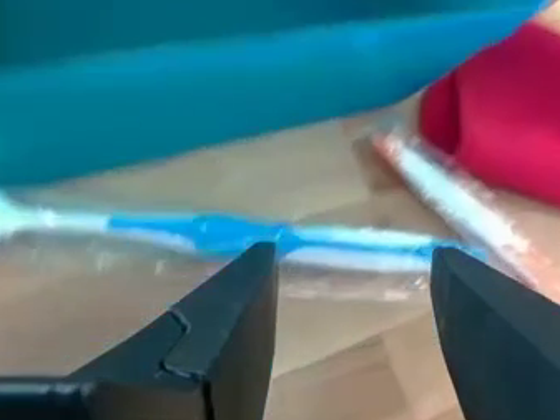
Please identify which of the surface at (417, 256) and the blue toothbrush at (167, 229) is nearest the camera.
blue toothbrush at (167, 229)

Which sits further from the lens, the surface at (416, 274) or the surface at (552, 203)?
surface at (552, 203)

In this picture, how far from the camera is the surface at (379, 236)? Measure in millimetres. Leave out the unit.
185

How much is the distance from the surface at (379, 236) to the surface at (552, 203)? Measure in millimetres. Leave out the unit.
88

Estimate depth: the surface at (301, 171). Measure in millimetres. Leave out the unit.
185

